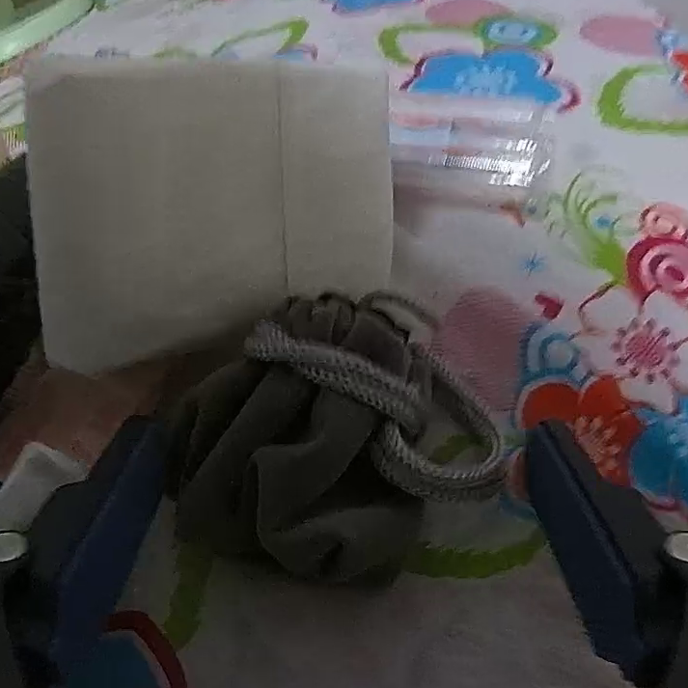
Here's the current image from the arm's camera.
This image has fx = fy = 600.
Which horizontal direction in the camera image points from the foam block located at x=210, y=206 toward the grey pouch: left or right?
right
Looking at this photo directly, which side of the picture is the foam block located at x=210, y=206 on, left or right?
left
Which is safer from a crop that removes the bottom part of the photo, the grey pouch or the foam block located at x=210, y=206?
the foam block
